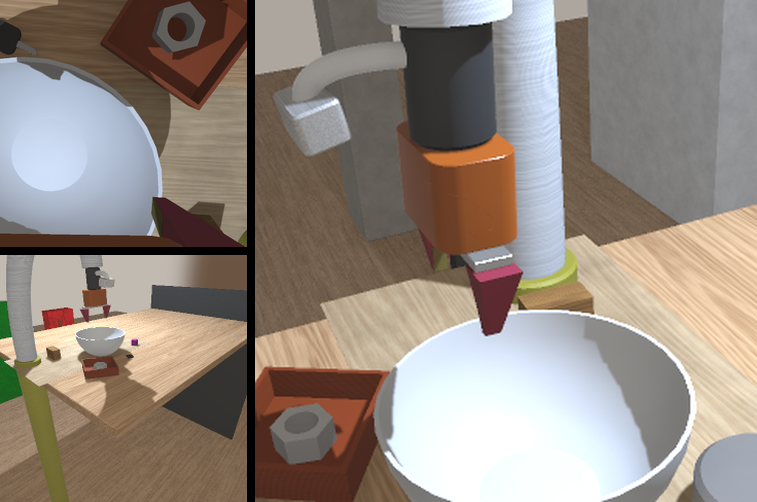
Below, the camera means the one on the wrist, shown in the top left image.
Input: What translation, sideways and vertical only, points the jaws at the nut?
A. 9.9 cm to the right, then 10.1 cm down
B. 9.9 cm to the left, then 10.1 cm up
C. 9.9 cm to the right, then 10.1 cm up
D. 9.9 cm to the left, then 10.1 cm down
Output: C
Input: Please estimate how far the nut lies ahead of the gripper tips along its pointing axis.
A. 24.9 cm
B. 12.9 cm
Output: B
